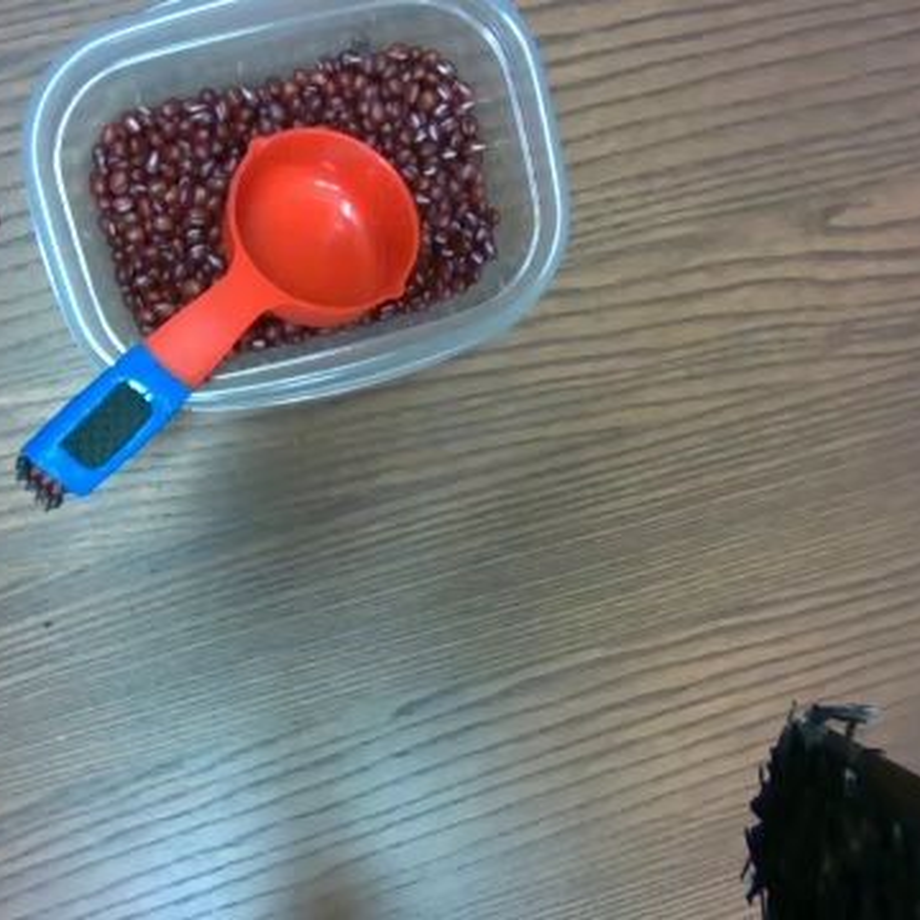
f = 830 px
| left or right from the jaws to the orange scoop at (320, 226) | left |
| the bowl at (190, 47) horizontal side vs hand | left |
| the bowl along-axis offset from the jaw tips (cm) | 20.2 |
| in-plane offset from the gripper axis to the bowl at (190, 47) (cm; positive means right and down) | (-5.5, -8.0) |
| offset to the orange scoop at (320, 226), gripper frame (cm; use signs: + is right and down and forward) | (-1.7, -2.7, 20.7) |
